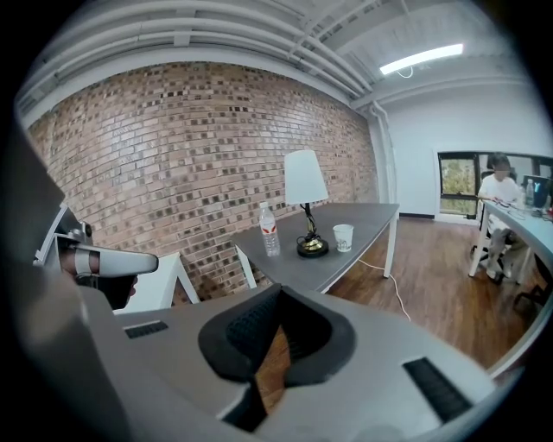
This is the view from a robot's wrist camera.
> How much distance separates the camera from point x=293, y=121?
1.2 m.
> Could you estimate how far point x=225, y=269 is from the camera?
1.0 m.
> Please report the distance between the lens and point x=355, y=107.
1.8 m.
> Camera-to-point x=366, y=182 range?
2.2 m.
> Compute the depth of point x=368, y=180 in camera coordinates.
2.2 m.
